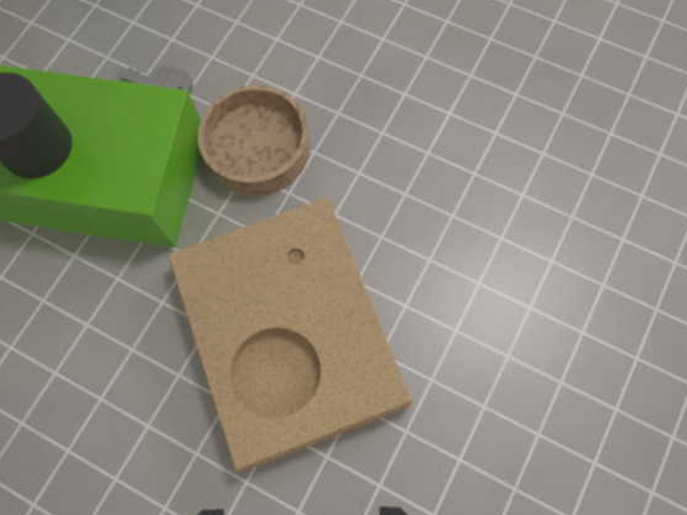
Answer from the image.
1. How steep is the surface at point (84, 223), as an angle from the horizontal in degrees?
90°
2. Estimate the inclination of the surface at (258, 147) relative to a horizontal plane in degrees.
0°
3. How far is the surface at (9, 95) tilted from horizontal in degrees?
0°
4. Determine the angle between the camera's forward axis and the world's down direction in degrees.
21°
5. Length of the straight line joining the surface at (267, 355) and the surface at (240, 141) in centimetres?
11 cm
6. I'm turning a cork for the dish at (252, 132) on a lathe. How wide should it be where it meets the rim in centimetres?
5 cm
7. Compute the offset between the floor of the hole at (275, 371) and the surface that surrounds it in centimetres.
1 cm
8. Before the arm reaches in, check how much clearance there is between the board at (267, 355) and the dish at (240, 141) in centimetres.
2 cm
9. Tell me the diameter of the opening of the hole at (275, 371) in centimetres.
4 cm
